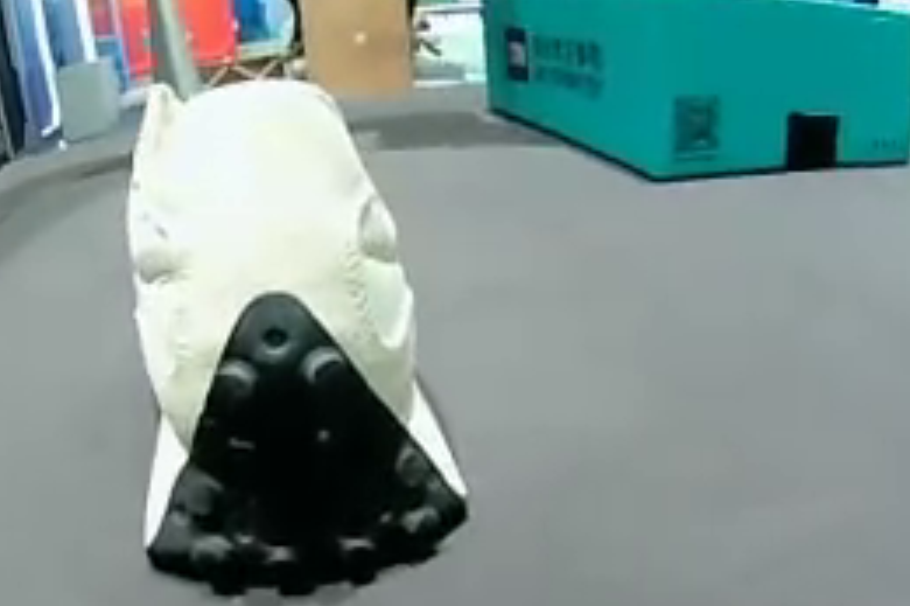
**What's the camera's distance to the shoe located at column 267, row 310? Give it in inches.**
That's 6.2 in.

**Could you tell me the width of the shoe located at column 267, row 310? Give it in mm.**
It measures about 69 mm.

